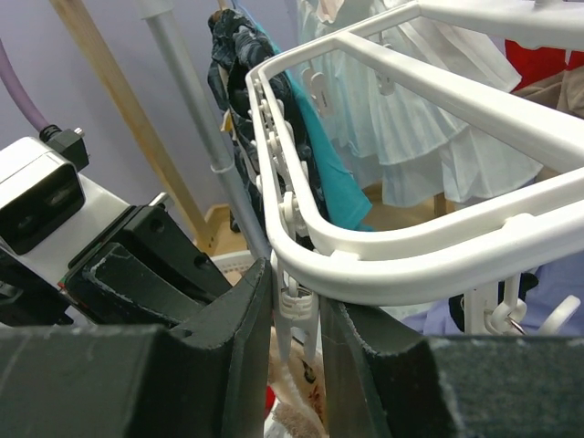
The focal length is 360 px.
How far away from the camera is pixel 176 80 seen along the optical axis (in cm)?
27.1

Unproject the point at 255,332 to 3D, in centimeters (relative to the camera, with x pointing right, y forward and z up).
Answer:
(-1.0, 7.9, -2.4)

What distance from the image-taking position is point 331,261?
4.03 inches

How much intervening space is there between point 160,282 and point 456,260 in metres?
0.150

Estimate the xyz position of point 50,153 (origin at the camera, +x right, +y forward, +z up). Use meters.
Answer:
(-0.111, 0.159, 0.032)

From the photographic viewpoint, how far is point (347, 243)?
4.16 inches

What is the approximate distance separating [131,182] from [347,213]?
1.703ft

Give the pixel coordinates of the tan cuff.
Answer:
(298, 417)

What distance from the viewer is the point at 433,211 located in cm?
75.4

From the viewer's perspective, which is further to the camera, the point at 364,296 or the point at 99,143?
the point at 99,143

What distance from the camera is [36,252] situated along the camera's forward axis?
0.559 feet

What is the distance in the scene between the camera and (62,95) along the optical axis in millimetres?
624

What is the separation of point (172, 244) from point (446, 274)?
15.1 cm

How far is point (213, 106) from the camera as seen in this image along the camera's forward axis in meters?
0.819

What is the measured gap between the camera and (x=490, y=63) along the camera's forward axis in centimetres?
34.5

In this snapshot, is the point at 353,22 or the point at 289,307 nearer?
the point at 289,307

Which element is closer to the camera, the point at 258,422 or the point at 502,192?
the point at 258,422

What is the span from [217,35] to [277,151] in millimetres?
358
